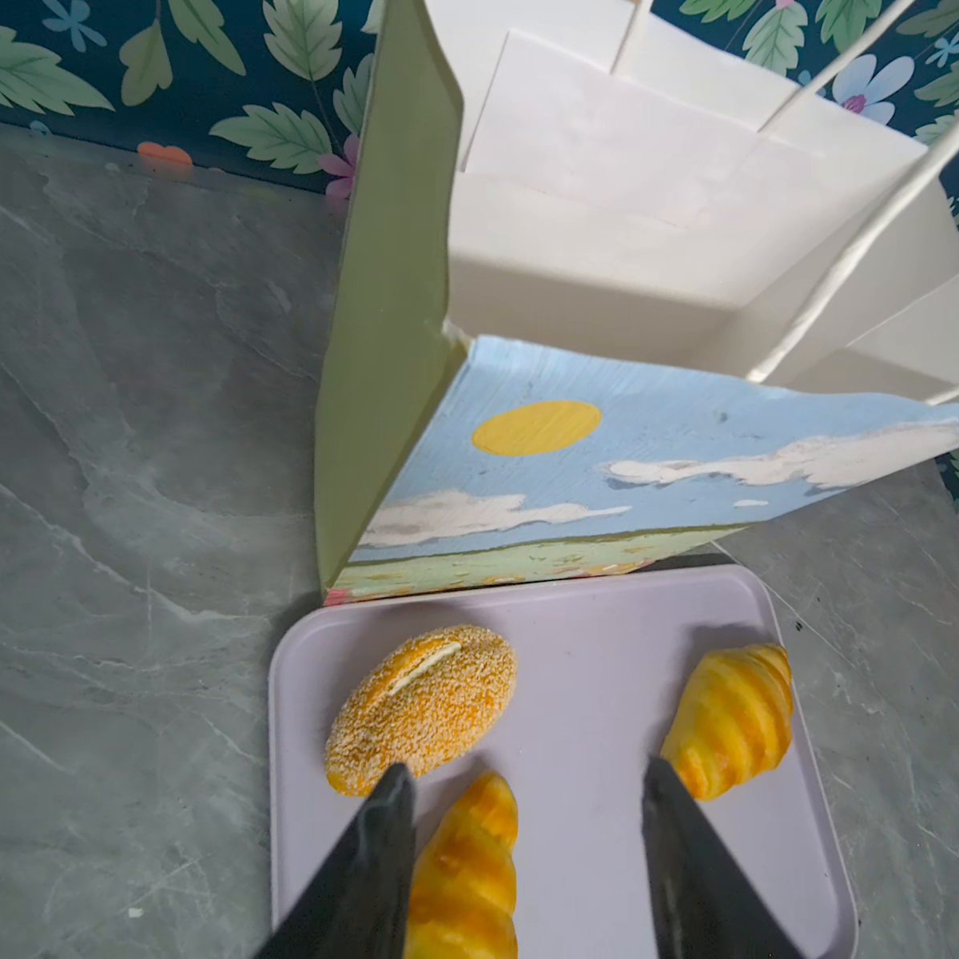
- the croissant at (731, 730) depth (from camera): 35.8 centimeters.
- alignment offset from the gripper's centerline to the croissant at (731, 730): Right by 13.6 centimeters and down by 21.0 centimeters.
